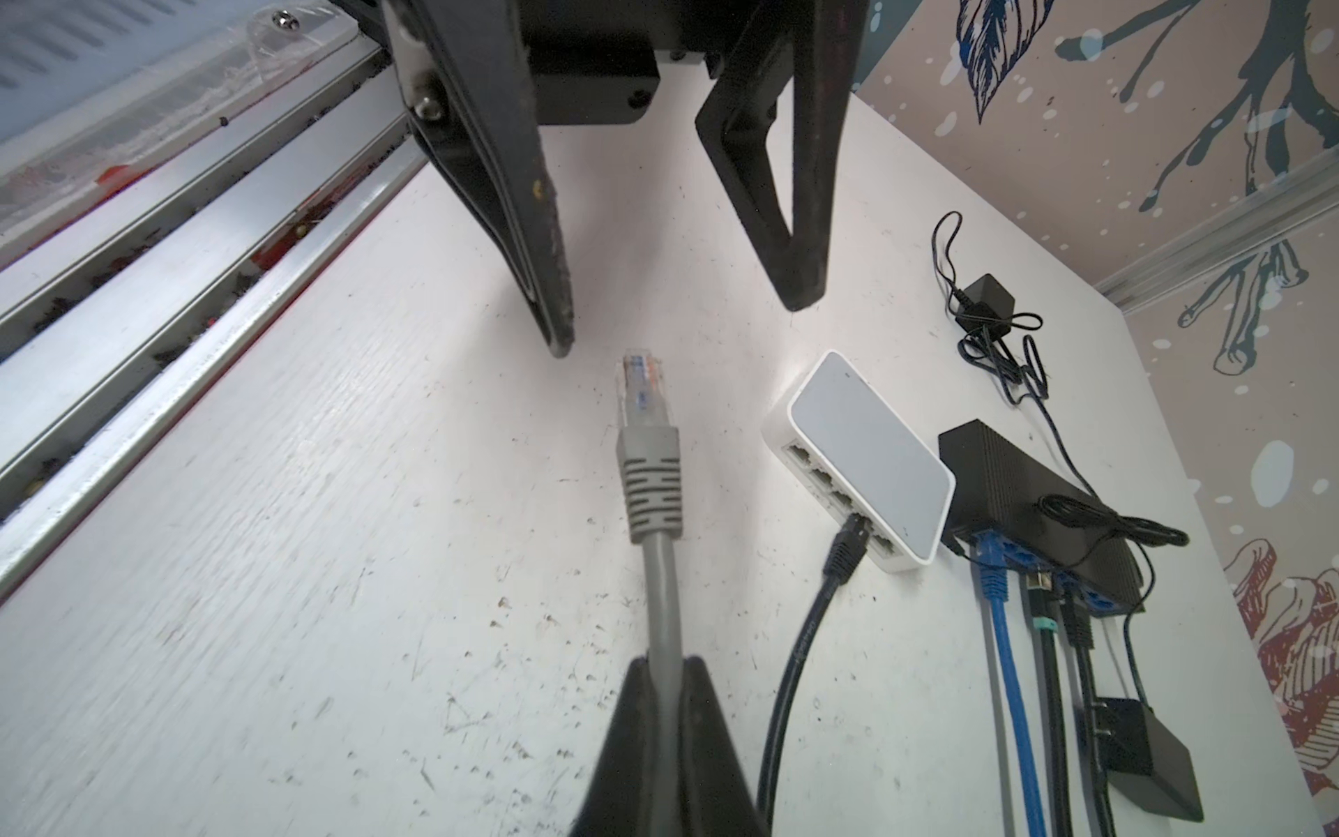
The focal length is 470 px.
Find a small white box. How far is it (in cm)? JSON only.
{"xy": [834, 431], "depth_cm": 24.1}
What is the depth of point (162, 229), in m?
0.172
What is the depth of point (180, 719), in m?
0.121
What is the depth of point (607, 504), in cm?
19.5
